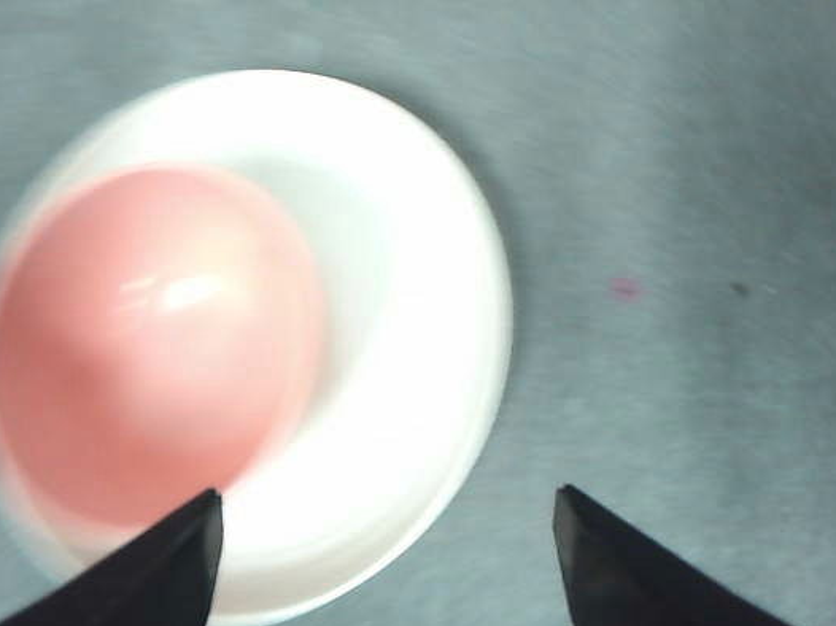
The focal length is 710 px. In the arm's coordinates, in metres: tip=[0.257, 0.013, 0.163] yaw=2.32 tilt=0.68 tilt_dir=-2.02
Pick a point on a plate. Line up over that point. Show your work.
Plate: pixel (406, 326)
Spot straight below the gripper: (497, 521)
Error right in the image ~ -0.031 m
Error up in the image ~ 0.070 m
Image right, in the arm's axes = (cos(yaw), sin(yaw)) = (cos(2.32), sin(2.32)) = (-0.681, 0.732)
Image up, in the arm's axes = (-sin(yaw), cos(yaw)) = (-0.732, -0.681)
Move = error right * image right + error up * image up = -0.031 * (-0.681, 0.732) + 0.070 * (-0.732, -0.681) = (-0.030, -0.070) m
Target = tip + move = (0.257, 0.013) + (-0.030, -0.070) = (0.227, -0.057) m
Distance to move = sqrt((-0.030)**2 + (-0.070)**2) = 0.076 m
Lined up to begin with (within 0.02 m)? 0.076 >= 0.02, so no
